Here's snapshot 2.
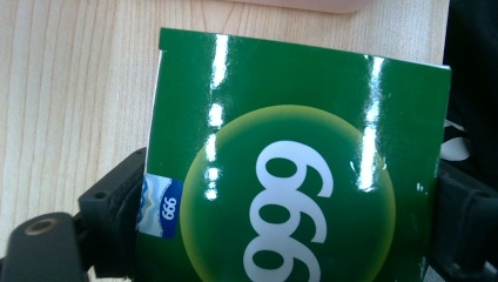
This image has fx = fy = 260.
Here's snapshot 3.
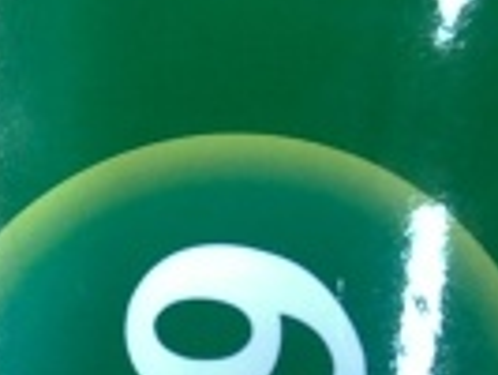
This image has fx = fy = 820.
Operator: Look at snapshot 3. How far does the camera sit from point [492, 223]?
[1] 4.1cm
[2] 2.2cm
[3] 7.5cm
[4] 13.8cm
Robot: [3]
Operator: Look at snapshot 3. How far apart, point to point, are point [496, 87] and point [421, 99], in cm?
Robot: 0.7cm
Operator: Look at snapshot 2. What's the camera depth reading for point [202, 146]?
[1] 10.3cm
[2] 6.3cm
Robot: [2]
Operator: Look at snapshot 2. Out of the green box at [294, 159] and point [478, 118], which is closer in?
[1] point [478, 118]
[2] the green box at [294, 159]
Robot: [2]
